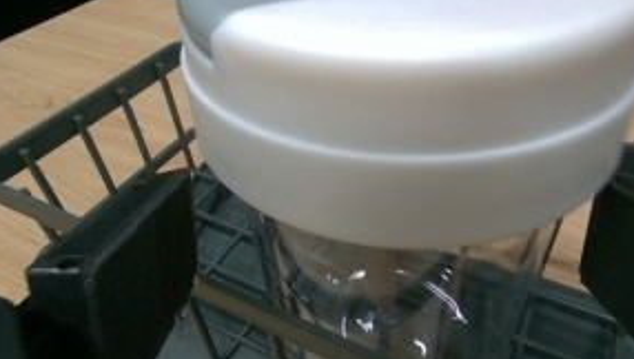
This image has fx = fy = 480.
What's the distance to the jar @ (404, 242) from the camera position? 2.7 inches
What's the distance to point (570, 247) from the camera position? 9.0 inches
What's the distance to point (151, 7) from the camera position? 19.7 inches
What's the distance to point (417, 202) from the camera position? 2.5 inches
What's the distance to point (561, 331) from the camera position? 6.4 inches
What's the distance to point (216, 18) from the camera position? 2.6 inches
